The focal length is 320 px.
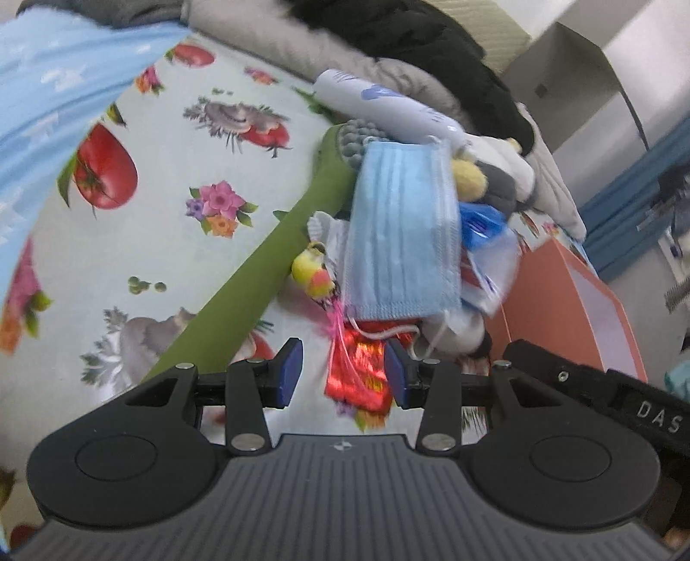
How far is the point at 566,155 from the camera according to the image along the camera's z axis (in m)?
1.645

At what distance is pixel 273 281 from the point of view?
213 millimetres

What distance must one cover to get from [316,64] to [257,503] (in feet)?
1.769

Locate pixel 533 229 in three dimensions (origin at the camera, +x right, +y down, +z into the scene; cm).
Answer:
(44.3, -9.8, 66.1)

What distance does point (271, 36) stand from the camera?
0.404 meters

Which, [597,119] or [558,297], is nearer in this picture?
[558,297]

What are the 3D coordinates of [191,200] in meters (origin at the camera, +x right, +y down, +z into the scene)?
(-0.121, -0.056, 0.231)

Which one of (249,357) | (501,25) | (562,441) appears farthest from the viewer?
(501,25)

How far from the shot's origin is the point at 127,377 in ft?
0.477

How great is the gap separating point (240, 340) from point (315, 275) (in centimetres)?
6.6

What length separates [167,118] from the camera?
0.254 metres

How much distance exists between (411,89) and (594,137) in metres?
1.901

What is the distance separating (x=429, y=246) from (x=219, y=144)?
0.214 meters

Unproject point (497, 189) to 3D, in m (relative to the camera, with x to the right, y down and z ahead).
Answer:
(0.182, -0.098, 0.347)

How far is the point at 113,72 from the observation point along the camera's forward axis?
0.794ft

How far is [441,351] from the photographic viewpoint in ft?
0.928

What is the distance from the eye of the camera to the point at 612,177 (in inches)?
69.63

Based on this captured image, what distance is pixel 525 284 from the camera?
314 mm

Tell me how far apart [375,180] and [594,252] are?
98.90 inches

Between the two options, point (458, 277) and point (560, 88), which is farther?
point (560, 88)

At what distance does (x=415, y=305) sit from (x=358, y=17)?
1.721 ft

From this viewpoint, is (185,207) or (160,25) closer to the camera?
(185,207)

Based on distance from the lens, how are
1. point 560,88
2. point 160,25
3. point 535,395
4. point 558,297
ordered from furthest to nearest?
point 560,88 > point 160,25 > point 558,297 > point 535,395
